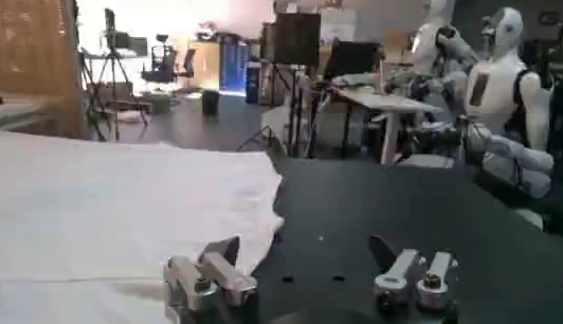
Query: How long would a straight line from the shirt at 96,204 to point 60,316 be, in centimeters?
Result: 21 cm
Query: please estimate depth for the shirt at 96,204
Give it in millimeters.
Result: 464 mm
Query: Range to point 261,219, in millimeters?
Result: 448 mm
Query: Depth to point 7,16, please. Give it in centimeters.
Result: 136 cm
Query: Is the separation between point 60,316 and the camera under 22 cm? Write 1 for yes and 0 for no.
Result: 0
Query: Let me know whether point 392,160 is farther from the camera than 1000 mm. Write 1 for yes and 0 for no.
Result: 1
